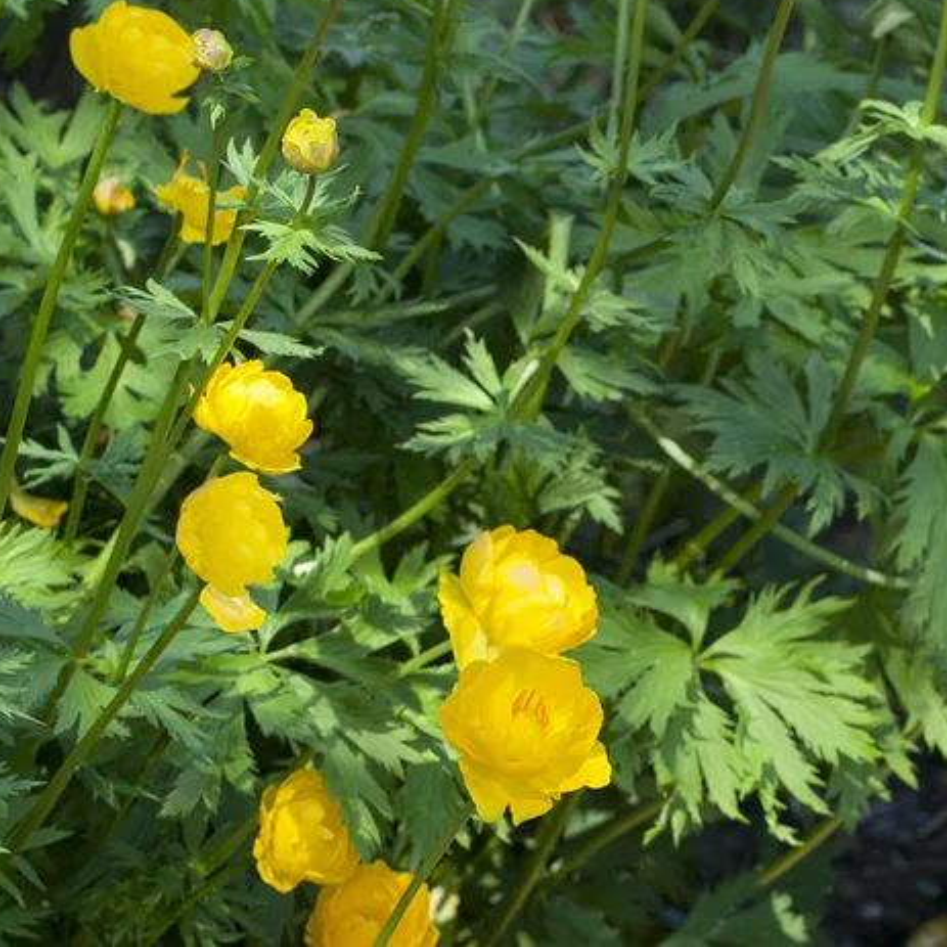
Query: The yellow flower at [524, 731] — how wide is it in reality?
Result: 0.044 m.
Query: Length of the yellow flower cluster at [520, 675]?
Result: 0.080 m.
